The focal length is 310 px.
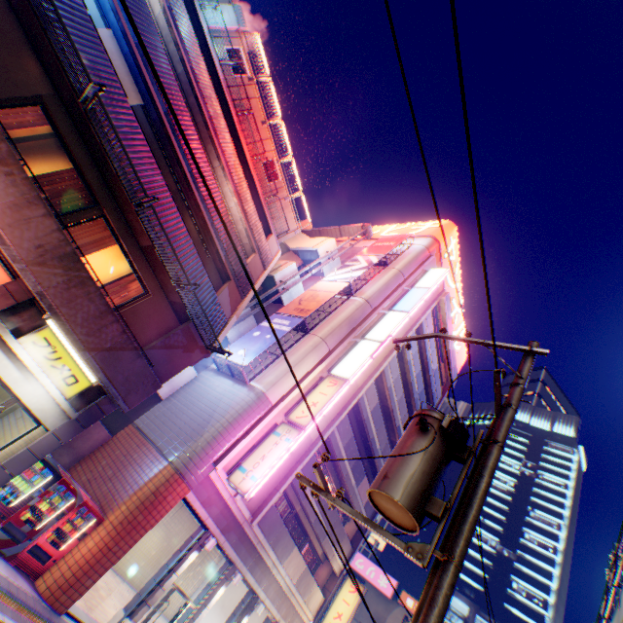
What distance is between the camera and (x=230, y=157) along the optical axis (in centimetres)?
1565

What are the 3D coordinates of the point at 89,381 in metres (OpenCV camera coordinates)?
(-6.58, 2.06, 9.21)

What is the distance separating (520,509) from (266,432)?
61333mm

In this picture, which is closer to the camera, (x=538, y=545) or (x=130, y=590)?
(x=130, y=590)

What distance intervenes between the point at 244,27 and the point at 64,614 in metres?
26.9

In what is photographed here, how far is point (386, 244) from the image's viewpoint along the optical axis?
24.8m

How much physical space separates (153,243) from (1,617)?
950 cm

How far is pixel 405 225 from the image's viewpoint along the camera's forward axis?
3106cm

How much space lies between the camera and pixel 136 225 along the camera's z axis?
9.51 m

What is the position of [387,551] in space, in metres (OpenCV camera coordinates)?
(13.11, 41.16, 53.44)

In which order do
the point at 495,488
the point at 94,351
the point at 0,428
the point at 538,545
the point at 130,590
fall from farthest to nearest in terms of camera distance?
the point at 495,488, the point at 538,545, the point at 130,590, the point at 0,428, the point at 94,351

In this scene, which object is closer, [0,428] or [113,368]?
[113,368]

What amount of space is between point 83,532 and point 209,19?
22.8 m

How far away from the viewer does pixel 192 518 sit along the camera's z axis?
20.6 m

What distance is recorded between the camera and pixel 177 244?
33.8 ft

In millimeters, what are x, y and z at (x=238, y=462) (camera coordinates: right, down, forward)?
(-3105, 6480, 13336)

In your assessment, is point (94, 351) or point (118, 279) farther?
point (118, 279)

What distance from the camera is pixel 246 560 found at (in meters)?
14.5

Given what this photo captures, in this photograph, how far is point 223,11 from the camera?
16.7m

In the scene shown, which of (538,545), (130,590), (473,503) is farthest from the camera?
(538,545)

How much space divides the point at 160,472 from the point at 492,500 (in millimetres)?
64546

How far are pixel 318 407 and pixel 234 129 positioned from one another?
52.7 ft

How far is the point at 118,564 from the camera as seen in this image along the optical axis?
1752 cm
